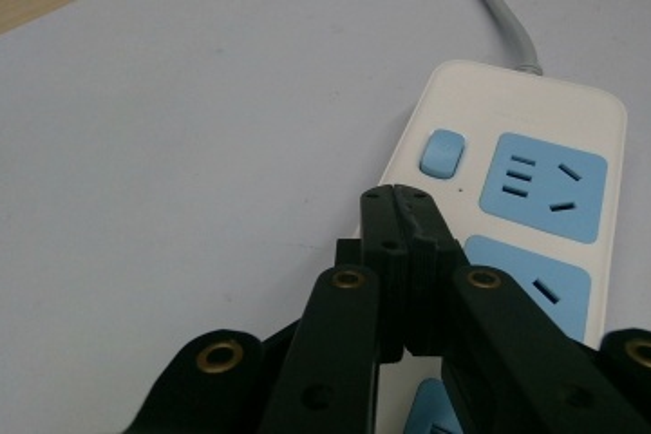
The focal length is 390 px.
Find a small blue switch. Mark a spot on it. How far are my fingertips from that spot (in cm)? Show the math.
Where the fingertips would meet: at (401, 239), depth: about 11.2 cm
Small blue switch: at (442, 154), depth: about 12.9 cm
Forward = object depth - fingertip depth = 12.9 - 11.2 = 1.7 cm
Right of the fingertips: about 1.5 cm
Down from the fingertips: about -2.7 cm
Distance = sqrt(forward^2 + right^2 + down^2) = sqrt(1.7^2 + 1.5^2 + (-2.7)^2) = 3.5 cm
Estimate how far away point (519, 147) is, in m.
0.131
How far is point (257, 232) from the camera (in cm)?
15.3
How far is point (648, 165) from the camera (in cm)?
16.0
